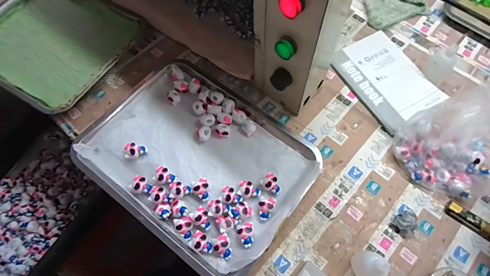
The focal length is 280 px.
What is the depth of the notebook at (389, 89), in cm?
53.6
